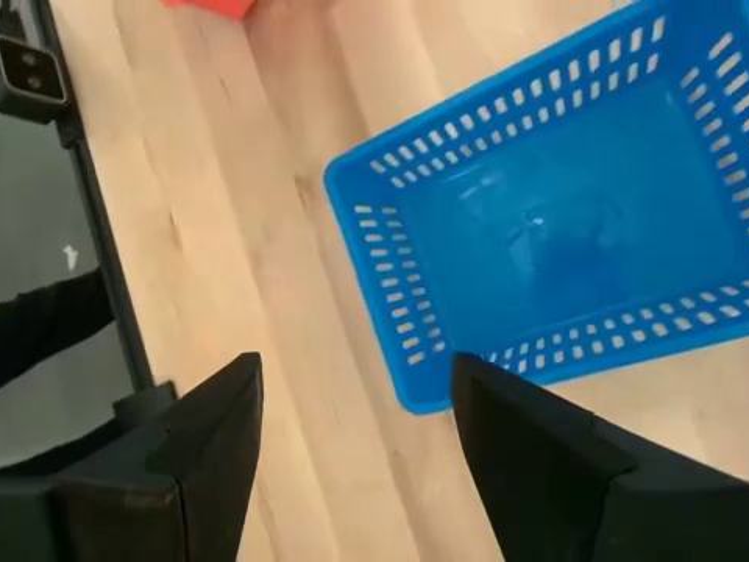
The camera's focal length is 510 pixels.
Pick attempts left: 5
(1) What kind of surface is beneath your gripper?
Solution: A light wooden surface
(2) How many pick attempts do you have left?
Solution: I have 5 pick attempts left.
(3) how far do I still have to push forward to be even with the blue basket seen at column 585, row 205
Answer in a sentence.
Solution: That'd be 12.8 cm.
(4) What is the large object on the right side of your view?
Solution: It is a blue plastic basket with slotted sides.
(5) how much to move the arm left or right and up or down so it lines up with the blue basket seen at column 585, row 205
Answer in a sentence.
Solution: Correction is 11.0 cm right and 0.9 cm up.
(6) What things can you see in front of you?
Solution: Blue basket, red object, black gripper fingers
